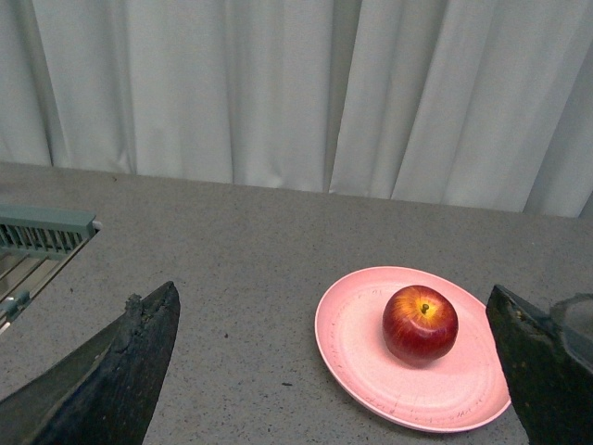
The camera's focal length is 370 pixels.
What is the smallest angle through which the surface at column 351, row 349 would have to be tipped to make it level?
3°
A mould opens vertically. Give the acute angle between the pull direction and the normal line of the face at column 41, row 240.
90°
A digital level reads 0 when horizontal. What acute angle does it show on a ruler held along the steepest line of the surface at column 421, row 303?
13°
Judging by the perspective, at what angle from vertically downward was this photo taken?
58°
